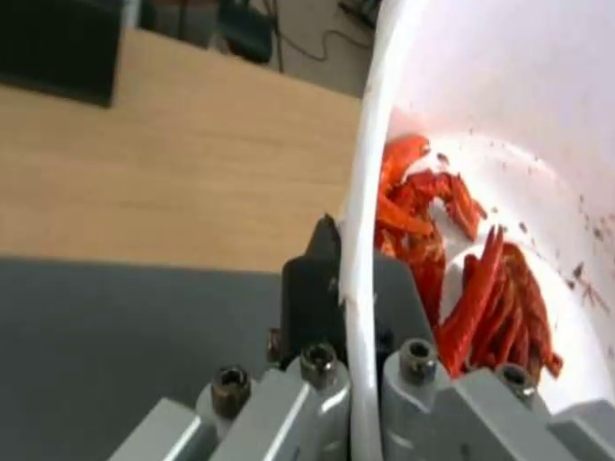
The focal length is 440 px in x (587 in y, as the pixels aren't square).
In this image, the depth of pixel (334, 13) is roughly 281.8 centimetres.
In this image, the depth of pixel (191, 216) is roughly 43.7 centimetres.
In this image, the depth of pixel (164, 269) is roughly 39.2 centimetres.
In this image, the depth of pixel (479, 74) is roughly 20.0 centimetres.
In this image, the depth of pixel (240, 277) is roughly 42.8 centimetres.
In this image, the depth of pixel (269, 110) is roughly 58.4 centimetres.
